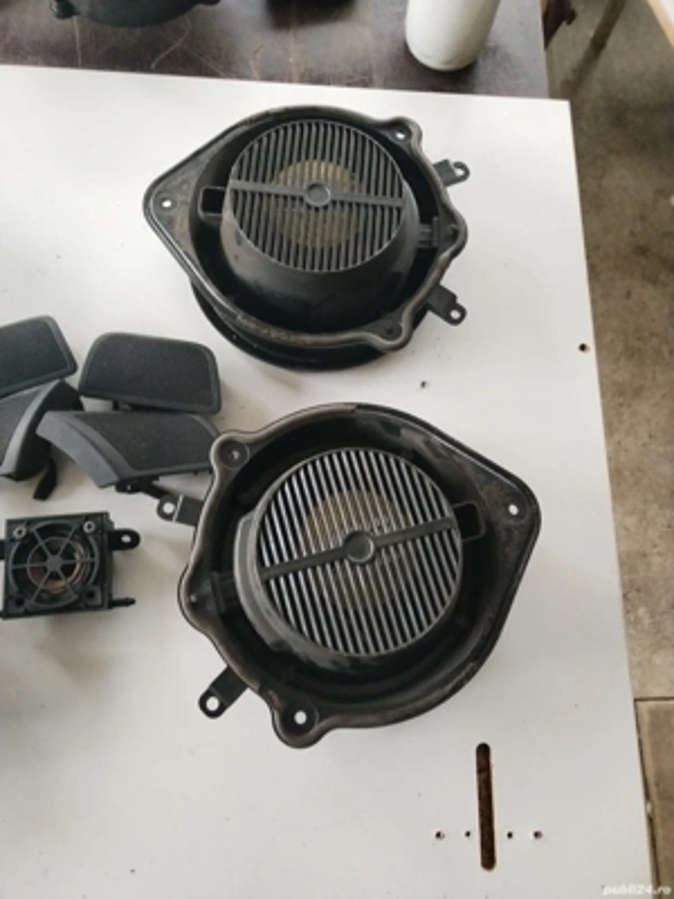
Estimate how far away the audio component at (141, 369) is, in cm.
48.3
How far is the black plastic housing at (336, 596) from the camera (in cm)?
43.6
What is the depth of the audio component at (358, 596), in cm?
43.6
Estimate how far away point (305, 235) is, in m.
0.46
